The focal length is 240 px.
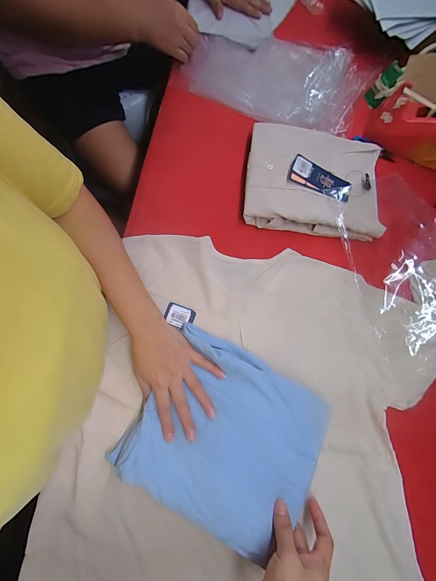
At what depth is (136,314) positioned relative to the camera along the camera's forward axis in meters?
0.337

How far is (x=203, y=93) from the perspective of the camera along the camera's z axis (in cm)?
50.5

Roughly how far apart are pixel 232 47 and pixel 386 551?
37.77 inches

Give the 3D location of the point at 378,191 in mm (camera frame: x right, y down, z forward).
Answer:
(298, -186, 458)

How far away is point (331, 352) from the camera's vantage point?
16.51 inches

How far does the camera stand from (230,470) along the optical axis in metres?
0.328

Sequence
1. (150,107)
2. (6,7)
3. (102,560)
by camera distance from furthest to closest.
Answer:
(150,107) → (6,7) → (102,560)

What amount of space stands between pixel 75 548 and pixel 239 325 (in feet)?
1.182

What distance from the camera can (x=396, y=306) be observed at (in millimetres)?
439

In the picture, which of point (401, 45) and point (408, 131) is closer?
point (408, 131)

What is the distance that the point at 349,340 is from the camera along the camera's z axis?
42.7cm

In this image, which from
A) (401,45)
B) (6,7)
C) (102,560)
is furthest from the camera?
(401,45)

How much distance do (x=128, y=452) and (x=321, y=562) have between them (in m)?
0.248

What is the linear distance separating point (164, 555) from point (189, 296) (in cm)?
34.4

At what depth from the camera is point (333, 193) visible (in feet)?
1.427

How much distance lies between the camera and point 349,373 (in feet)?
1.361

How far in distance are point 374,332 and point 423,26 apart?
67.8cm

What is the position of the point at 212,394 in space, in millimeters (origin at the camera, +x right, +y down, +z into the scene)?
(-10, 149, 363)

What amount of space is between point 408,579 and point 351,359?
28.2 cm

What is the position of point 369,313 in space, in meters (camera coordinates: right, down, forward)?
(0.260, 0.037, 0.436)

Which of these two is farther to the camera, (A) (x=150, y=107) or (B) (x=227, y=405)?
(A) (x=150, y=107)

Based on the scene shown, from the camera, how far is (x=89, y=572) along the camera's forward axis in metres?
0.319

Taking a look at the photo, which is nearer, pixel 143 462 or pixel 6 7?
pixel 143 462
